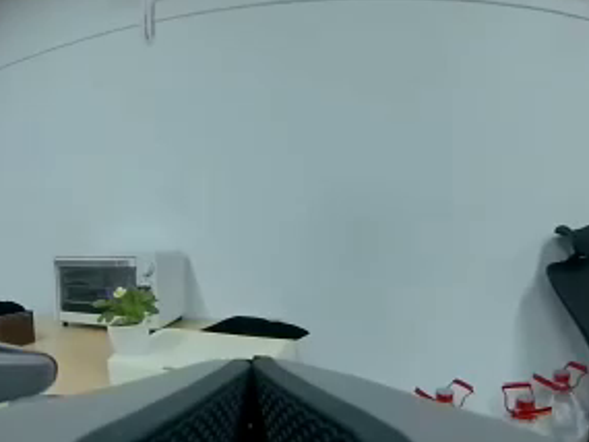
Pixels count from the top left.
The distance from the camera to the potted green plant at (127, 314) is fifty-seven centimetres.
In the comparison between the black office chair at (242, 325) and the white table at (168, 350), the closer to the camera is the white table.
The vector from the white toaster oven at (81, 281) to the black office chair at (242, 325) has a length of fifty-eight centimetres.
